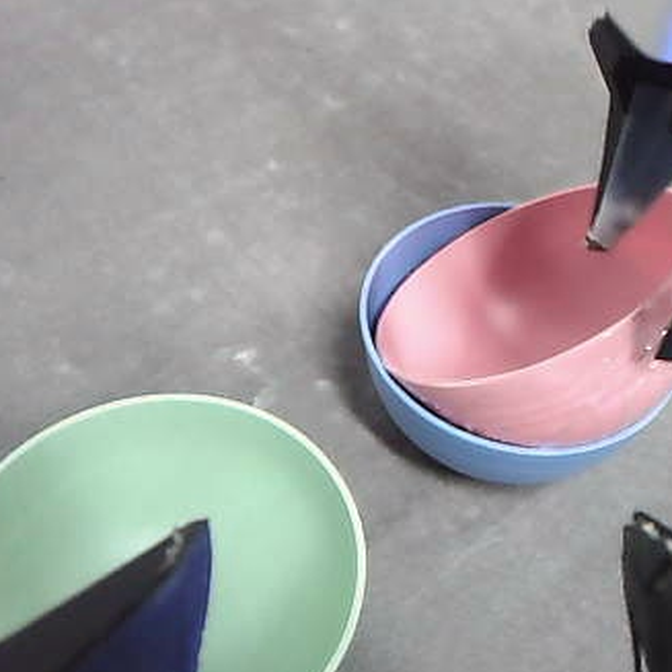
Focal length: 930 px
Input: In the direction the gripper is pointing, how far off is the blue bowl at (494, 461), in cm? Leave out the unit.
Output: 23.8
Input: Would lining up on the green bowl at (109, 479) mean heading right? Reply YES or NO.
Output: NO
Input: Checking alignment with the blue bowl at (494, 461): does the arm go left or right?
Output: right
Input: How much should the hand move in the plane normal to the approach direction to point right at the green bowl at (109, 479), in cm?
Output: left 13.0 and down 11.2
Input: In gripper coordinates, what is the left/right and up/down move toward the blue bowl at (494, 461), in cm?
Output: right 3.1 and down 10.6
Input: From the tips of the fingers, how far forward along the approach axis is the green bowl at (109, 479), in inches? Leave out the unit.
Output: 9.2
